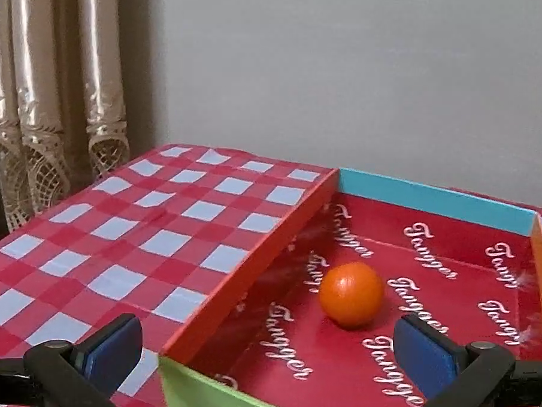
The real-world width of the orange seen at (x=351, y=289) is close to 38 millimetres.
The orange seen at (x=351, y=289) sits 253 millimetres from the camera.
